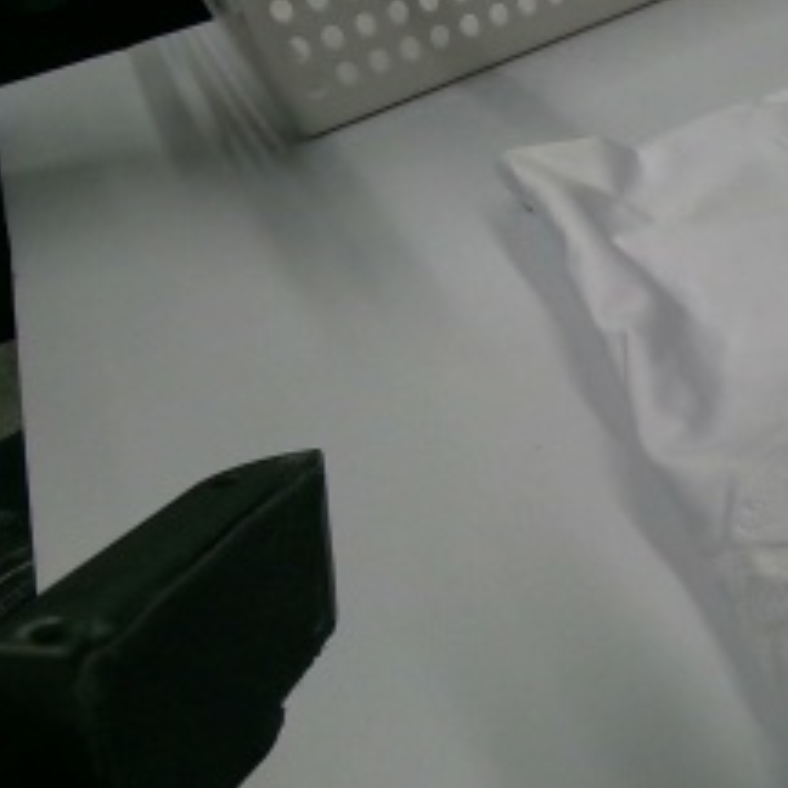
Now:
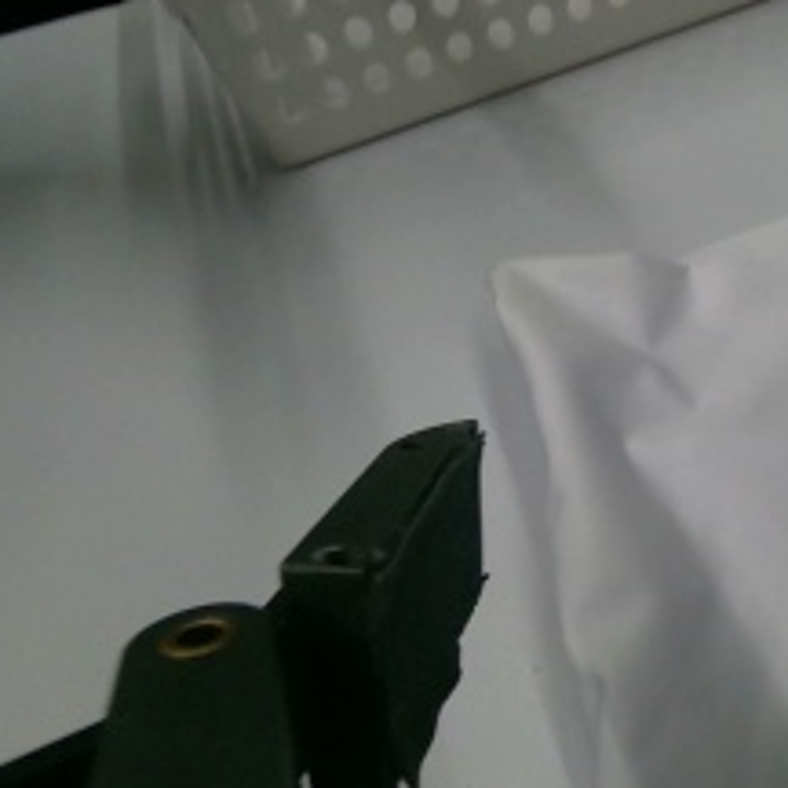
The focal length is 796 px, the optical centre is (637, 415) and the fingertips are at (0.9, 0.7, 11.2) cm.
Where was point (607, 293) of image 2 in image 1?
[584, 164]
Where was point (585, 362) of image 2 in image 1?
[579, 196]
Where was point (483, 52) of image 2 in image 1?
[457, 39]
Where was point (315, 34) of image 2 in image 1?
[334, 27]
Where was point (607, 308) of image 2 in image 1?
[586, 171]
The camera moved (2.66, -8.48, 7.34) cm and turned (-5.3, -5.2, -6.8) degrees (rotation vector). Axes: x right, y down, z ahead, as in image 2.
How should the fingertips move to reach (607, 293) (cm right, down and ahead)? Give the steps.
In image 1: (584, 164)
Lens distortion: small
With the camera's turn undone = (584, 164) rotated by (5.3, 5.2, 6.8) degrees = (691, 80)
Parallax in y = 80 - 293 = -213 px
Pixels from centre = 80 - 415 = -335 px
Depth = (focal length * move down - pixels from centre * move ahead) / parallax = (796 * (-8.48) - (-335) * 7.34) / (-213) = (-6750.08 - (-2458.9)) / (-213) = -4291.18 / (-213) = 20.1 cm
Right of the camera = (x - centre x) * depth / focal length = (607 - 637) * 20.1 / 796 = -0.8 cm
Down from the camera = (y - centre y) * depth / focal length = (293 - 415) * 20.1 / 796 = -3.1 cm
From the fingertips = (right, down, depth) - fingertips = (-0.8, -3.1, 20.1) - (0.9, 0.7, 11.2) = (-1.7, -3.8, 8.9) cm
Between the fingers? no
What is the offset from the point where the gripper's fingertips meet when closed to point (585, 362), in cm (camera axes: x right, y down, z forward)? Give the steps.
In image 1: (579, 196)
Lens distortion: small
With the camera's turn undone = (579, 196) rotated by (5.3, 5.2, 6.8) degrees = (682, 114)
Parallax in y = 114 - 362 = -248 px
Pixels from centre = 114 - 415 = -301 px
Depth = (focal length * move down - pixels from centre * move ahead) / parallax = (796 * (-8.48) - (-301) * 7.34) / (-248) = (-6750.08 - (-2209.34)) / (-248) = -4540.74 / (-248) = 18.3 cm
Right of the camera = (x - centre x) * depth / focal length = (585 - 637) * 18.3 / 796 = -1.2 cm
Down from the camera = (y - centre y) * depth / focal length = (362 - 415) * 18.3 / 796 = -1.2 cm
From the fingertips = (right, down, depth) - fingertips = (-1.2, -1.2, 18.3) - (0.9, 0.7, 11.2) = (-2.1, -1.9, 7.1) cm
Between the fingers? no
